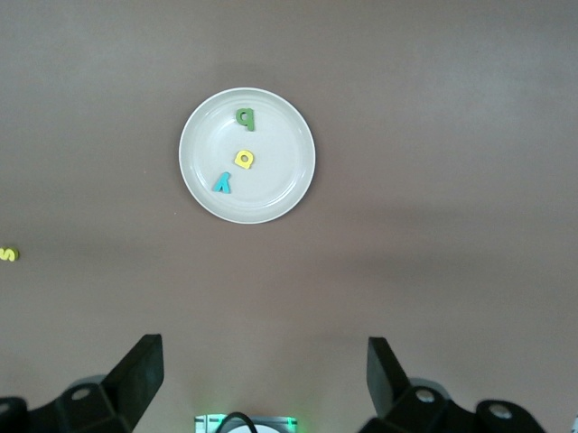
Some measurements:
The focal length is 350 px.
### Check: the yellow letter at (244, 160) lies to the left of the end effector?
yes

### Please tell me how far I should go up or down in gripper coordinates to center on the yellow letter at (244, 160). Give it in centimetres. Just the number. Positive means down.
-10

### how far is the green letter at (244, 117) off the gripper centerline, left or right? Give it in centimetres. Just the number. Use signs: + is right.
-5

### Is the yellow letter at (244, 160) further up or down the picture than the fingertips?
up

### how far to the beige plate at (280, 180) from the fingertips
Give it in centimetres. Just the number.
39

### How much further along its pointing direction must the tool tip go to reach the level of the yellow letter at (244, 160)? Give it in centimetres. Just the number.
38

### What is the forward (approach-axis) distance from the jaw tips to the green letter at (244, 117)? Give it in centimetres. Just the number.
37

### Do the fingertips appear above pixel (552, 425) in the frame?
yes

